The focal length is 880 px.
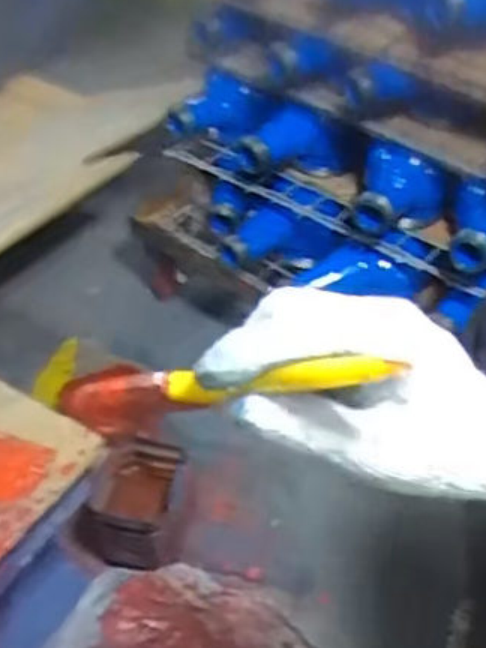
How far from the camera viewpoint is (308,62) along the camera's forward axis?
787 millimetres

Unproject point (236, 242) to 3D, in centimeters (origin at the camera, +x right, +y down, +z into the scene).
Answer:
(-0.7, -8.6, 92.0)

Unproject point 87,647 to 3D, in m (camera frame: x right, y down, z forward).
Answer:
(-0.132, 0.277, 0.792)

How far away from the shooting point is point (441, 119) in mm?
774

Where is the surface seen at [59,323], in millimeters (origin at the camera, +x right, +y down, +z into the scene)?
(-227, -2, 1110)

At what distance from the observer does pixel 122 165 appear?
3.145ft

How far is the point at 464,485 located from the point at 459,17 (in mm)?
441

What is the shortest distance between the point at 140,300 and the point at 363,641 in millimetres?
507

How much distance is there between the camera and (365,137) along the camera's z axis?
0.856 m

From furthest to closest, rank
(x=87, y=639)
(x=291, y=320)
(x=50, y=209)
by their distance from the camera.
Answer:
(x=50, y=209) > (x=87, y=639) > (x=291, y=320)

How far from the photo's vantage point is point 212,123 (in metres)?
0.933

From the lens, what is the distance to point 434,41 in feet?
2.315

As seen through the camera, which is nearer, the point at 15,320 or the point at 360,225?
the point at 360,225

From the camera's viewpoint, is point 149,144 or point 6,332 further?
point 6,332

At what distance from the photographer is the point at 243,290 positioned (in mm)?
945

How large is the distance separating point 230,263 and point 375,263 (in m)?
0.163

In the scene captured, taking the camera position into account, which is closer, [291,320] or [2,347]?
[291,320]

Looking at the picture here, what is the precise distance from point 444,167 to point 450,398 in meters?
0.457

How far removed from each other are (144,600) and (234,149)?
0.440m

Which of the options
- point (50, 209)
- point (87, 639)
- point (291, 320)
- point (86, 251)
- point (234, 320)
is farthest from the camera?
point (86, 251)

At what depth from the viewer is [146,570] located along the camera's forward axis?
82.7 centimetres

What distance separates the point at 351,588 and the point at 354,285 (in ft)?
0.938

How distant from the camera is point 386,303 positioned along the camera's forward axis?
398mm
